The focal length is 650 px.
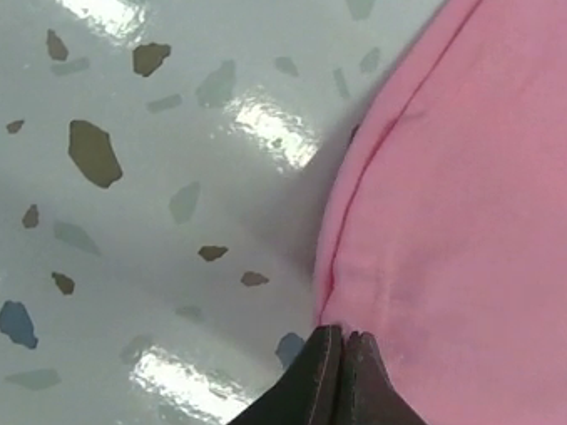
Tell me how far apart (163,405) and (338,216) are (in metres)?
0.085

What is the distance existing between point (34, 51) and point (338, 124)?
0.093 metres

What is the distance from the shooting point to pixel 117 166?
206 mm

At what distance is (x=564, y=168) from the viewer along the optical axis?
0.775 feet

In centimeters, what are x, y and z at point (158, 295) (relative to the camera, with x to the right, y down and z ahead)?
(-3.9, 2.6, 21.3)

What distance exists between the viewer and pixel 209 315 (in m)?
0.218

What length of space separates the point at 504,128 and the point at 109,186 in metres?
0.136

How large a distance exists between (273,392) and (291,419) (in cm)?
1.2

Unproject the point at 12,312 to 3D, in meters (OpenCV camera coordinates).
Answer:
(-0.079, 0.030, 0.204)

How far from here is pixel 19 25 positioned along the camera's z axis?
0.644 feet

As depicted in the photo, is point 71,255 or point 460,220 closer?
point 71,255

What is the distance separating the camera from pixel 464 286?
0.765 feet

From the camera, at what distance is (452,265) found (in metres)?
0.231

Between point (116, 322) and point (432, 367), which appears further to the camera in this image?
point (432, 367)

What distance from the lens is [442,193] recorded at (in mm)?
229

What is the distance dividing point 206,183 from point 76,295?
5.2 centimetres

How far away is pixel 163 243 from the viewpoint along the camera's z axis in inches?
8.34

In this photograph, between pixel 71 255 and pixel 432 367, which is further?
pixel 432 367

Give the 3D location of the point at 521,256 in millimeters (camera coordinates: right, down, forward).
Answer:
(90, 17, 237)

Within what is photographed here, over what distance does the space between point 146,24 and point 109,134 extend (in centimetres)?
3.5

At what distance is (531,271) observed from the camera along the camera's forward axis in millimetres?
238
